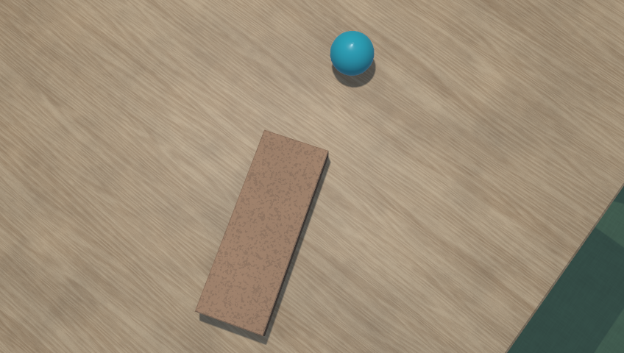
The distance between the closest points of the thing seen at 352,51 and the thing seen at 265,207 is 3 inches.
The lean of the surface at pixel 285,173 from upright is 90°.
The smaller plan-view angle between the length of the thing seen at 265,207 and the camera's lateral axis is 71°.
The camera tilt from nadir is 14°.
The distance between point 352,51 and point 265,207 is 6 inches.
